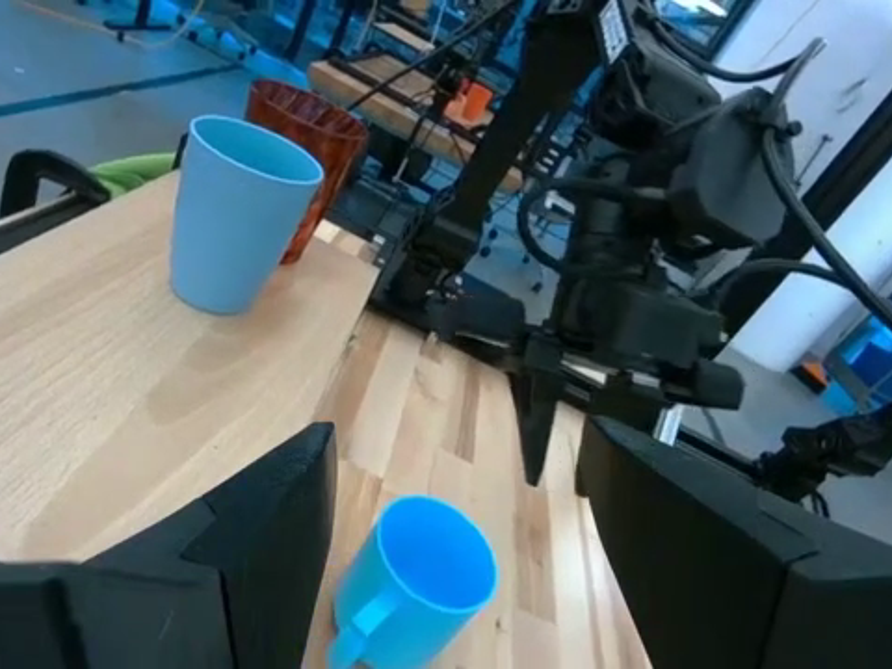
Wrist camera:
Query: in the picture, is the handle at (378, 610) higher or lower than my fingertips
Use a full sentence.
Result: In the picture, the handle at (378, 610) appears lower than the fingertips.
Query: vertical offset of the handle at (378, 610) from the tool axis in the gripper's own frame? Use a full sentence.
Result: The tool-frame vertical offset from the gripper line to the handle at (378, 610) comes out to 8.4 inches down.
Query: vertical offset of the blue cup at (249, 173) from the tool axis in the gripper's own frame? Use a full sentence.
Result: The tool-frame vertical offset from the gripper line to the blue cup at (249, 173) comes out to 1.2 inches up.
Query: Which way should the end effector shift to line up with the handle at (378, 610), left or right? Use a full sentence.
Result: Horizontally, the handle at (378, 610) is offset from the gripper to the left.
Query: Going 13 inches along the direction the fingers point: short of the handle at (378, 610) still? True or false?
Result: False
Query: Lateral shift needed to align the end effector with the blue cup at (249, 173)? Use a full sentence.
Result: Taken left-right from the claw, the blue cup at (249, 173) is located 3.6 inches left.
